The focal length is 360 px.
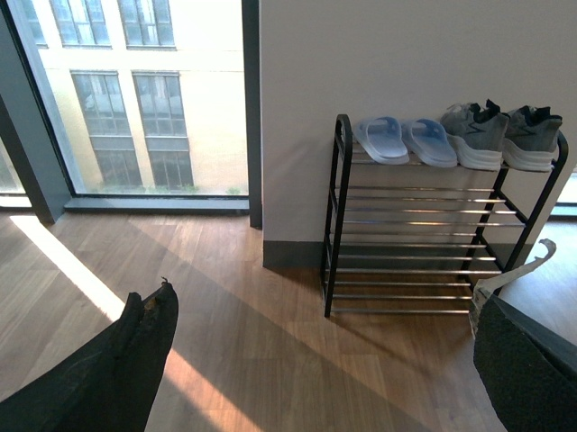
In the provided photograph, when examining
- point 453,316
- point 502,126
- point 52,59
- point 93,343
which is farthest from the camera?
point 52,59

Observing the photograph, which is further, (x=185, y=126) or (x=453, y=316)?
(x=185, y=126)

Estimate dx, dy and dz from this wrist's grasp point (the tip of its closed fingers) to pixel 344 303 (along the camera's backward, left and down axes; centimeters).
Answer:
(-94.7, -15.6, 22.0)

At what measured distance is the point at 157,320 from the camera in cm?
8.5

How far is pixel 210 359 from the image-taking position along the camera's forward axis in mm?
893

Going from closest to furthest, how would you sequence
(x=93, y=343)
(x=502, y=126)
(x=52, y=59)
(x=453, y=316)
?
(x=93, y=343), (x=502, y=126), (x=453, y=316), (x=52, y=59)

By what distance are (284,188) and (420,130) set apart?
1.320 feet

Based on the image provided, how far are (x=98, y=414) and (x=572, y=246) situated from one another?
163.1 centimetres

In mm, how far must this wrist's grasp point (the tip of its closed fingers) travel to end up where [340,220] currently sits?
789

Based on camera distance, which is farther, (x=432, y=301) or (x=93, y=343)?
(x=432, y=301)

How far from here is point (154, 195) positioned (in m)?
1.618

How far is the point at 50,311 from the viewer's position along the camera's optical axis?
3.429ft

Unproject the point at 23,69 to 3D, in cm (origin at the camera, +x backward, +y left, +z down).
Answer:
(-130.8, 97.0, -55.6)

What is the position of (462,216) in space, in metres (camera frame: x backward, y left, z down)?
(-1.143, -0.555, -0.015)

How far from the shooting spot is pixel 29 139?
1374mm

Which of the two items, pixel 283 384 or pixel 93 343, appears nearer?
pixel 93 343

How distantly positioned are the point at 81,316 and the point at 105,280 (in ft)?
0.497

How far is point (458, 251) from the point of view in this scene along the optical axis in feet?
3.902

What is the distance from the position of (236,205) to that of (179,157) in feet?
1.047

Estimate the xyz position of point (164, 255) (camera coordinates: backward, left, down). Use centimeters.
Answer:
(-125.7, 43.2, 11.9)

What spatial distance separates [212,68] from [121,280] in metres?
0.813

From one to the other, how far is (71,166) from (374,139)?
1.343 meters

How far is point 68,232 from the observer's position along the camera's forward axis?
1385 millimetres

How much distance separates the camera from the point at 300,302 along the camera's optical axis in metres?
1.054

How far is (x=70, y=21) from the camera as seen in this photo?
4.114 ft

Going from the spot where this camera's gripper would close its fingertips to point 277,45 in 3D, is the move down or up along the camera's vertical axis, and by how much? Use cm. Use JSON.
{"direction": "up", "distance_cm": 43.0}

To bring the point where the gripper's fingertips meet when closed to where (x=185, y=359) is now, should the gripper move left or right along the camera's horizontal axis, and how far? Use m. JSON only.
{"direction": "left", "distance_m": 0.265}
